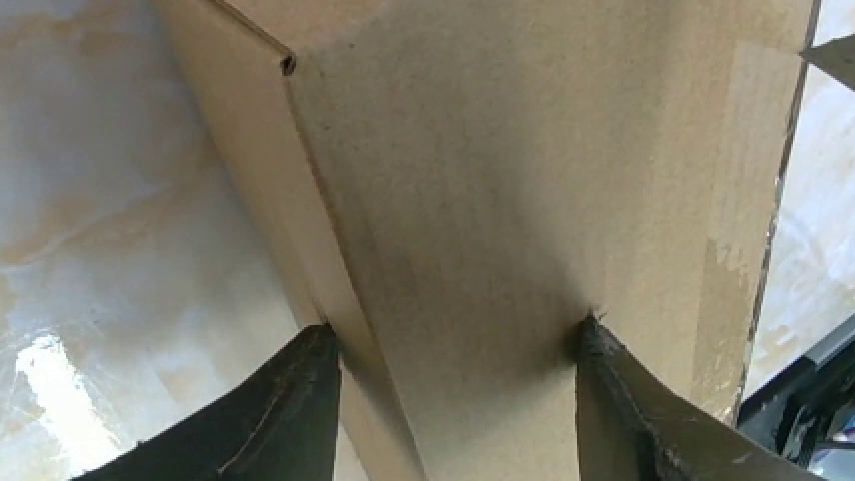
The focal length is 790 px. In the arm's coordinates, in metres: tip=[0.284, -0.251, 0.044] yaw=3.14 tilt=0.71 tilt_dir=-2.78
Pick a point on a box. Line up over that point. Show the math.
Box: pixel (487, 35)
Spot straight below the gripper: (455, 346)
Error right in the picture ≈ -0.012 m (measured parallel to the ground, though from here the point appears right of the landing spot)
Error up in the picture ≈ 0.072 m
Picture right, in the arm's axes = (cos(yaw), sin(yaw)) = (cos(3.14), sin(3.14)) = (-1.000, 0.002)
Picture up, in the arm's axes = (-sin(yaw), cos(yaw)) = (-0.002, -1.000)
Move = error right × picture right + error up × picture up = -0.012 × (-1.000, 0.002) + 0.072 × (-0.002, -1.000) = (0.012, -0.072) m
New position = tip + move = (0.284, -0.251) + (0.012, -0.072) = (0.296, -0.323) m
Distance to move = √(0.012² + (-0.072)²) = 0.073 m
Lined up before moving (within 0.02 m)? 0.073 ≥ 0.02, so no
